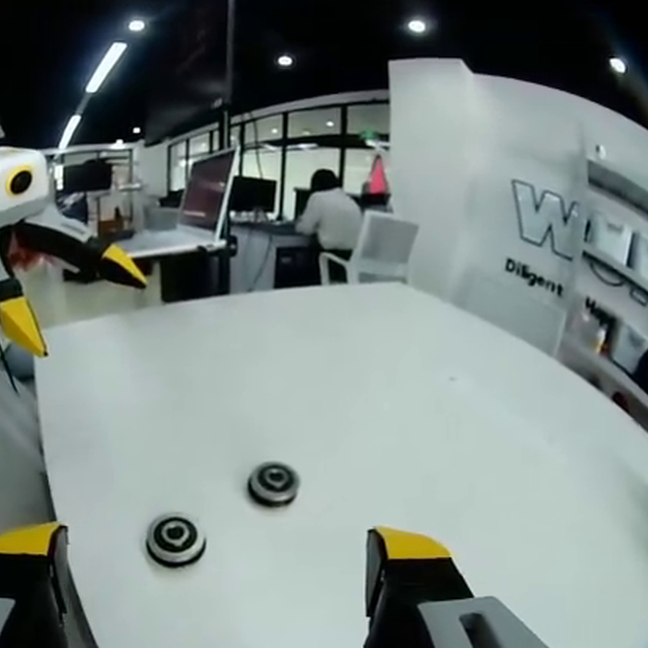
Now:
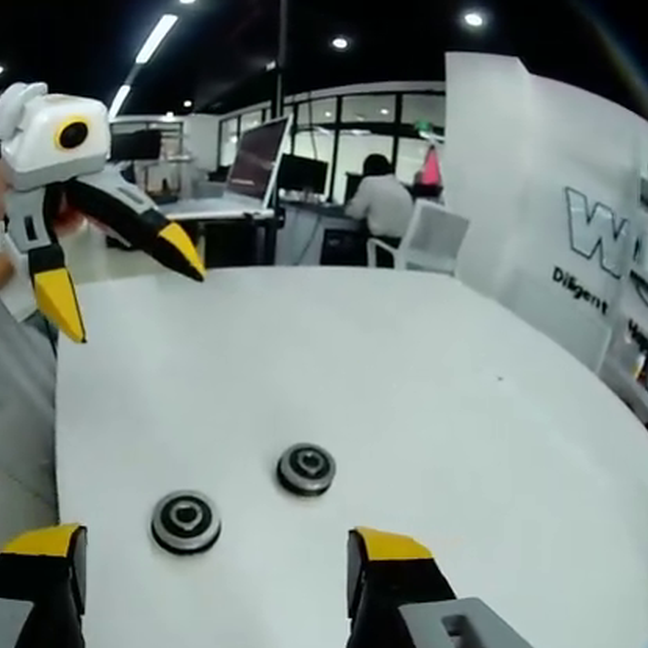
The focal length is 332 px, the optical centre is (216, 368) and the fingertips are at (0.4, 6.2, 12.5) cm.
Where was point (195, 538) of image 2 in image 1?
[185, 552]
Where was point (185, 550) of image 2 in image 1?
[177, 563]
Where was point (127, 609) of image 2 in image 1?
[134, 618]
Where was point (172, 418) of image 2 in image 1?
[150, 448]
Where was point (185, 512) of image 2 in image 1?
[174, 531]
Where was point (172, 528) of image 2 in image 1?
[164, 545]
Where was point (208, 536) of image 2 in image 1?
[196, 549]
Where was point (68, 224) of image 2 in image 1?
[26, 264]
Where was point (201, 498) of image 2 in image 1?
[186, 518]
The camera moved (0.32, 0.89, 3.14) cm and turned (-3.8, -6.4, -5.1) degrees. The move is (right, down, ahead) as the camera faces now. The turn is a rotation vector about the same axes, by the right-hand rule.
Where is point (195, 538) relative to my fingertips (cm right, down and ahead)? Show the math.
Match in image 1: (185, 552)
Lens distortion: too large to triangulate
Depth by eye ≈ 17.4 cm
Right of the camera ≈ -1.2 cm
Down from the camera ≈ 9.9 cm
From the fingertips = (right, down, depth) - fingertips = (-1.2, 9.9, 17.4) - (0.4, 6.2, 12.5) = (-1.6, 3.7, 4.9) cm
Between the fingers? no
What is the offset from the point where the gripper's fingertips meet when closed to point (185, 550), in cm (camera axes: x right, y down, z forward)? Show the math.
Match in image 1: (177, 563)
Lens distortion: too large to triangulate
Depth by eye ≈ 17.2 cm
Right of the camera ≈ -1.8 cm
Down from the camera ≈ 10.6 cm
From the fingertips = (right, down, depth) - fingertips = (-1.8, 10.6, 17.2) - (0.4, 6.2, 12.5) = (-2.2, 4.4, 4.7) cm
Between the fingers? no
